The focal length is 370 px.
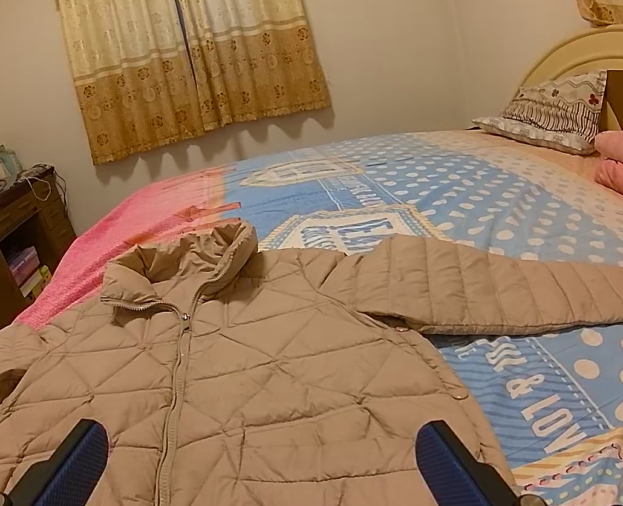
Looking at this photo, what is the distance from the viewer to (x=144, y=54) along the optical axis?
175.4 centimetres

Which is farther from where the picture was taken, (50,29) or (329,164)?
(50,29)

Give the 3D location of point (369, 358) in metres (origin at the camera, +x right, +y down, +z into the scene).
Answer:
(0.052, 0.091, 0.314)

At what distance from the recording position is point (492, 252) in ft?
1.610

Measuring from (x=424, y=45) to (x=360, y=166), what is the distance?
1565 mm

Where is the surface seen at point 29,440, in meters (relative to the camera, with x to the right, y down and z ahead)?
(-0.265, 0.170, 0.242)

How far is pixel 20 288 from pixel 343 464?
195.0cm

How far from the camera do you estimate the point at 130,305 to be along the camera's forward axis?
0.434 meters

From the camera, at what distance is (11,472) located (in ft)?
0.678

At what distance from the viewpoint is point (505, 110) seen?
141.0cm

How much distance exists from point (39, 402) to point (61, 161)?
220.5 centimetres

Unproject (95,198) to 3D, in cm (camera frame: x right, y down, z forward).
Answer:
(-136.0, -39.5, 207.7)

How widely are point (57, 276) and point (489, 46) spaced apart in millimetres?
2265

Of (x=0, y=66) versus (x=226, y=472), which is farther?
(x=0, y=66)

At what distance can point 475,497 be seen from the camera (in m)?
0.068

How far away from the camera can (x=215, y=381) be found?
31.8cm

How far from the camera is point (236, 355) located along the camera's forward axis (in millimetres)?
350

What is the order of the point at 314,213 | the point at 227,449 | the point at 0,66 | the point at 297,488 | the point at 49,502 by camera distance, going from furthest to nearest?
the point at 0,66
the point at 314,213
the point at 227,449
the point at 297,488
the point at 49,502

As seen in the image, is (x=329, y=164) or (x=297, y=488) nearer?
(x=297, y=488)

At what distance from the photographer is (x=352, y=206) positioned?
72.8cm

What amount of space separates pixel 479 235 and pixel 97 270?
67.0 centimetres

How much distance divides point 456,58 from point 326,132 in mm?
1035

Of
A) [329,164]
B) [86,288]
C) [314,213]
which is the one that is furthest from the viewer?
[329,164]
